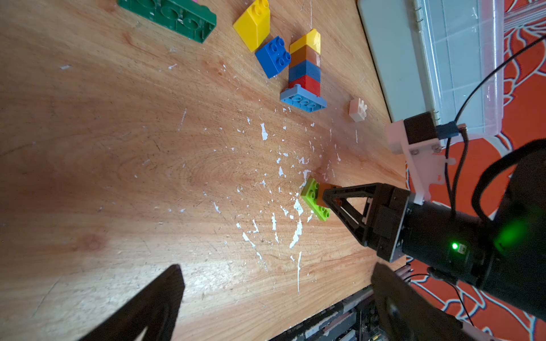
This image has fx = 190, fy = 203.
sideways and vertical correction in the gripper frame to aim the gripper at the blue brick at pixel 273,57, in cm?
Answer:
0.2 cm to the left / 9.2 cm up
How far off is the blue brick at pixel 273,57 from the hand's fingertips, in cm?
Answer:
about 21.1 cm
